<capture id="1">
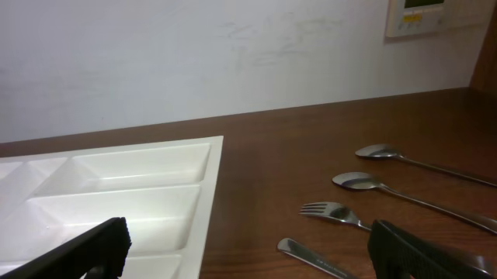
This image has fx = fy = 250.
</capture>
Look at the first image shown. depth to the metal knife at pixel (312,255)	267 millimetres
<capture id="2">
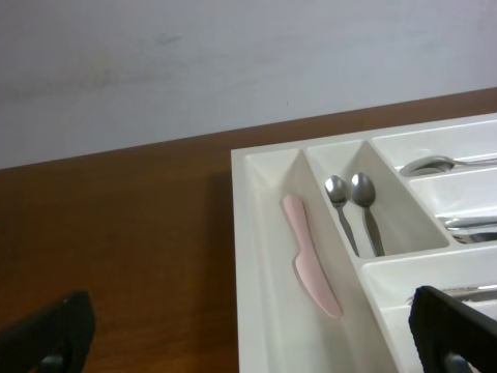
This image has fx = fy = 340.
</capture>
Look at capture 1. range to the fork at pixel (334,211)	316 millimetres
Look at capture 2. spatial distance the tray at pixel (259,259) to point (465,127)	325 millimetres
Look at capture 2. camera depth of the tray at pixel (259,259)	297 millimetres
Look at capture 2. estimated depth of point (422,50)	586 millimetres
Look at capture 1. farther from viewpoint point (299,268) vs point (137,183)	Point (137,183)
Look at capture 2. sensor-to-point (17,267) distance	382 millimetres
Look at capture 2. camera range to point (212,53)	554 millimetres
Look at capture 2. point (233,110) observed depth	605 millimetres
